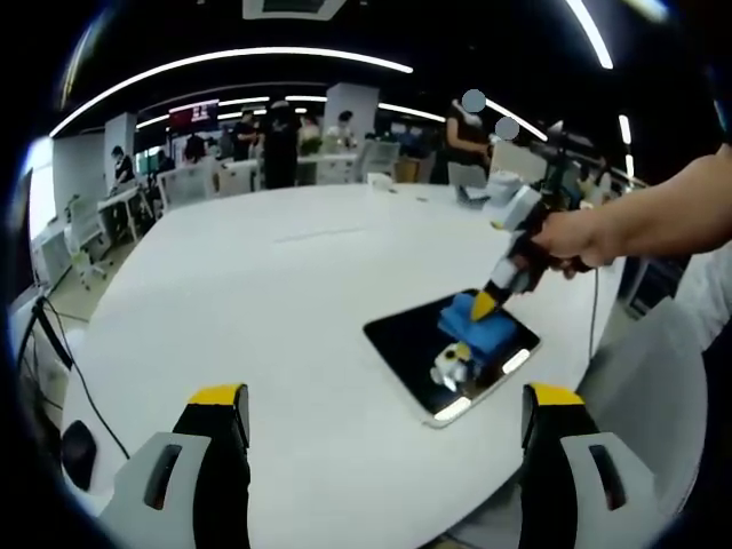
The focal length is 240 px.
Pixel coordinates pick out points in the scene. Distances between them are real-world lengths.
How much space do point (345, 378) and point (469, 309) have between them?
18.5cm

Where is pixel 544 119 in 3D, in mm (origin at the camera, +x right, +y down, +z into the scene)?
(3535, -3401, 3371)

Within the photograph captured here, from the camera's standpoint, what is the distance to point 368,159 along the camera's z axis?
251.1 cm

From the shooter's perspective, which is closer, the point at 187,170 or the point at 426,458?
the point at 426,458

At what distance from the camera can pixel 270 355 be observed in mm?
257

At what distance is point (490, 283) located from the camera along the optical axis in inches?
10.98

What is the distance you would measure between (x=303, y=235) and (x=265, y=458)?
1.644 feet

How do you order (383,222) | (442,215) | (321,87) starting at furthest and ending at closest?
(321,87)
(442,215)
(383,222)

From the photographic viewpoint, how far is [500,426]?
19.6 centimetres

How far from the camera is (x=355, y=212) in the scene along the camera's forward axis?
0.76m

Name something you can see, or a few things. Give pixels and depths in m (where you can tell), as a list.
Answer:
- dark rectangular mirror (414, 357)
- blue cleaning cloth (480, 329): 0.293 m
- black cable (93, 404)
- round white table (262, 297): 0.346 m

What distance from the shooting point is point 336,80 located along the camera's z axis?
3647 mm

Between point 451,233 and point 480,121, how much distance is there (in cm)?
146.5

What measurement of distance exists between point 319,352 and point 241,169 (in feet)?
9.23

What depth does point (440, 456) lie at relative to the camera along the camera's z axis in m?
0.17

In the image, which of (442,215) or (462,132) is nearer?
(442,215)

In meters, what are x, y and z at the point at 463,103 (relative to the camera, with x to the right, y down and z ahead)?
(0.652, -1.349, 1.412)

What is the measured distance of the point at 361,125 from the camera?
4.24 meters
